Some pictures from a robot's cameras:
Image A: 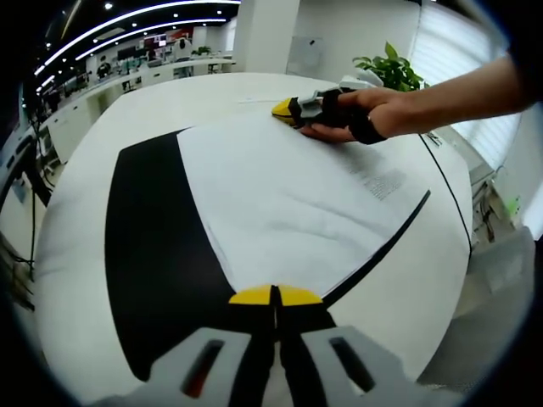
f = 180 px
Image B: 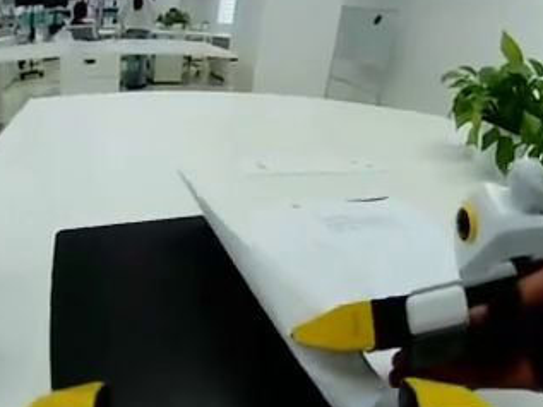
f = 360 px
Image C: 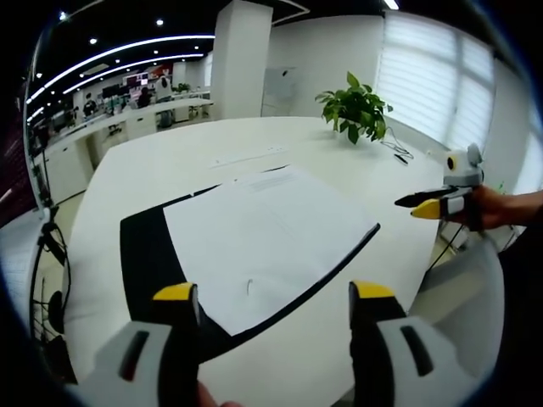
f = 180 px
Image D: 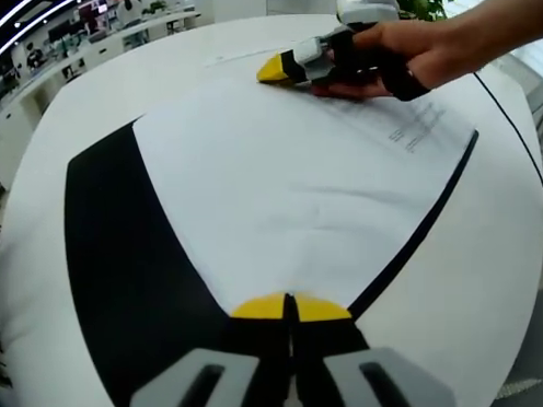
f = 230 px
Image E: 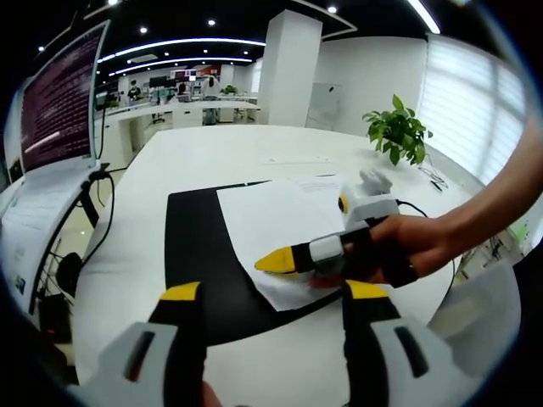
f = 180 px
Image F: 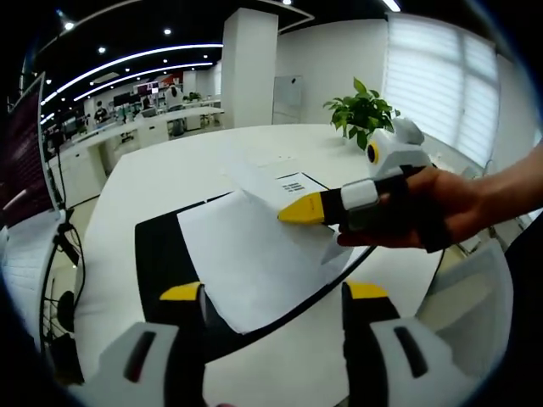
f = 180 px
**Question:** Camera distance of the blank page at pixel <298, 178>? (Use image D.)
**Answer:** 6.9in.

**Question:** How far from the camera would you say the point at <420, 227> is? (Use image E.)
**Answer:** 5.7in.

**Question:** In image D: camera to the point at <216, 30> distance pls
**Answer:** 25.2in.

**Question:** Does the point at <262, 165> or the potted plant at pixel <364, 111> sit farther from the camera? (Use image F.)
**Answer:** The potted plant at pixel <364, 111>.

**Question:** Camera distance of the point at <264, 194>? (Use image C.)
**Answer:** 15.5in.

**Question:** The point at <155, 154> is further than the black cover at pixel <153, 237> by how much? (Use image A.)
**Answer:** 3.1in.

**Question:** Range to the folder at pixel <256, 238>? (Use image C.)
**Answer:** 11.7in.

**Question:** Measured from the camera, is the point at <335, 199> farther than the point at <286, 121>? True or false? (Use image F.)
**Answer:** False.

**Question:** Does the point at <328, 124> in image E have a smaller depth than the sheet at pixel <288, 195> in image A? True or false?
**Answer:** False.

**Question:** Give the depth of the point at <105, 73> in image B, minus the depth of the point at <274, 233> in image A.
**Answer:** 72.7in.

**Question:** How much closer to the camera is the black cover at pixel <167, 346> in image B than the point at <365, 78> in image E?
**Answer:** 74.7in.

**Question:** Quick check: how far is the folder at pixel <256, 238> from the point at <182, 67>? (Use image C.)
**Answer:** 319.6in.

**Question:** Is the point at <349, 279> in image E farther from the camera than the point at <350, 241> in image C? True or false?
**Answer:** False.

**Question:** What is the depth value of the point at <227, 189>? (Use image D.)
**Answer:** 6.9in.

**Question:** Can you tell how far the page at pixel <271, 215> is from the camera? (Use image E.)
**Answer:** 13.4in.

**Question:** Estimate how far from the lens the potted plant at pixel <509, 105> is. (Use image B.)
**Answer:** 30.0in.

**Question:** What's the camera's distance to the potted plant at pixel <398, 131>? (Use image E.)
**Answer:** 27.2in.

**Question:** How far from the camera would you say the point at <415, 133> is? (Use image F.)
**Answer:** 5.7in.

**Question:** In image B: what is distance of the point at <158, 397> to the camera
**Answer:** 8.4in.

